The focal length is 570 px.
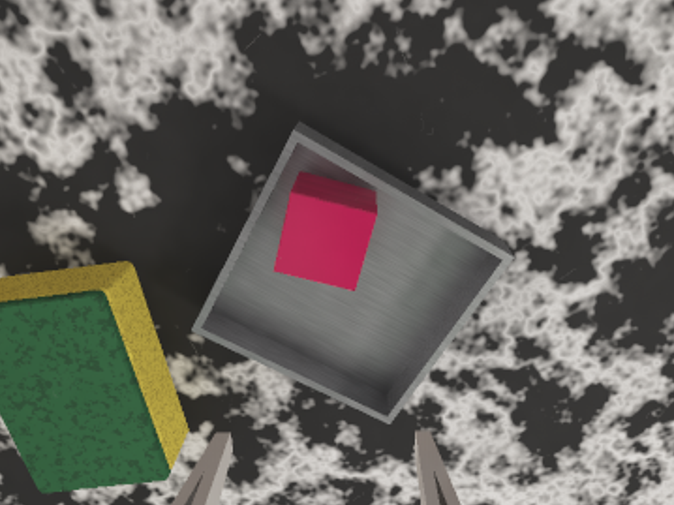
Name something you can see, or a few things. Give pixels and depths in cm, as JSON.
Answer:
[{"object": "sponge", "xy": [77, 376], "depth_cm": 27.2}, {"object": "tray", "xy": [389, 303], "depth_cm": 29.3}, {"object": "block", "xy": [325, 231], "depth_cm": 24.2}]

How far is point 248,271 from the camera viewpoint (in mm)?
290

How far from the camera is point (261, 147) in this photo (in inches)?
10.66

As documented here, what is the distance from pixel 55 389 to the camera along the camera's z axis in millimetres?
276

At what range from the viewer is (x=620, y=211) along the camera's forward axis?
27.3 cm

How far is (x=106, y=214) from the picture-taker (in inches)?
11.28

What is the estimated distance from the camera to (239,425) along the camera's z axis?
1.080 feet

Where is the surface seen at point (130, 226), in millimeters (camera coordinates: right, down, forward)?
(-101, -12, 288)

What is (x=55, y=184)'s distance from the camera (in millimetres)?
282

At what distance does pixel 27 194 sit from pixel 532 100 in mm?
240

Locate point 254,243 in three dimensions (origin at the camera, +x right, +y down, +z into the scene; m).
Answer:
(-0.040, -0.004, 0.285)

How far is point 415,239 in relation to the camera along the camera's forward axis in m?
0.28
